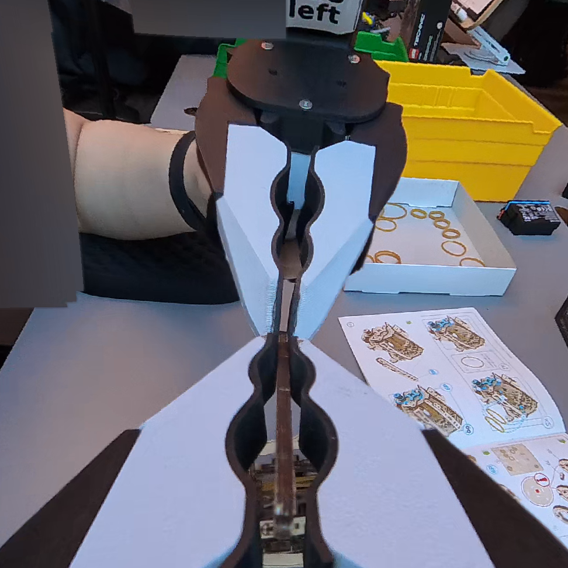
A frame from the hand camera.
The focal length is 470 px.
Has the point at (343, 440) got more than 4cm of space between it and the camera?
Yep.

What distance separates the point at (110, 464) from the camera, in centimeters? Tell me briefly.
The point at (110, 464) lies at roughly 8.2cm from the camera.

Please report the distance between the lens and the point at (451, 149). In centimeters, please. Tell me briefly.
The camera sees the point at (451, 149) at a depth of 59.8cm.

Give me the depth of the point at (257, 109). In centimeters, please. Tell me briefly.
The distance from the camera to the point at (257, 109) is 22.4cm.

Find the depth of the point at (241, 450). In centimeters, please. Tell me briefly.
The point at (241, 450) has a depth from the camera of 9.2cm.

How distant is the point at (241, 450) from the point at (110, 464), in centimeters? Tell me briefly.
The distance from the point at (110, 464) to the point at (241, 450) is 2.5cm.

